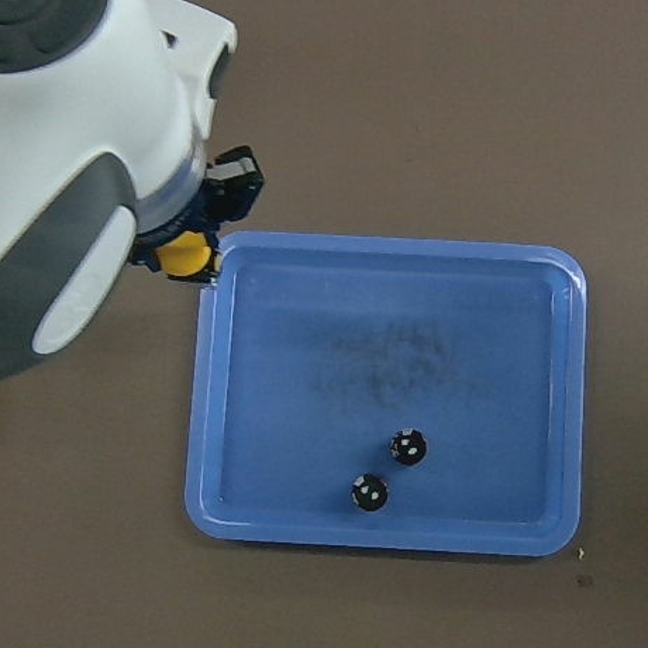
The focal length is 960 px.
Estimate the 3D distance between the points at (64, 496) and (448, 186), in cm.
43.7
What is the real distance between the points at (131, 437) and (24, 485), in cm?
10.1
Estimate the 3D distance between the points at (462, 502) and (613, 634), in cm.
17.1
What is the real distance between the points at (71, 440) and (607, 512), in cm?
47.4
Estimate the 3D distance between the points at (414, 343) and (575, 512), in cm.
20.0
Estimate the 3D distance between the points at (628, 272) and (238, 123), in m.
0.379
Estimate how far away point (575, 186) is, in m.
0.874
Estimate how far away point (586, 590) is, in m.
0.837
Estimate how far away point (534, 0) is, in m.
0.891
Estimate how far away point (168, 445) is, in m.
0.848
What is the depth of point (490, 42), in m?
0.887
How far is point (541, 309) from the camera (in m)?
0.855
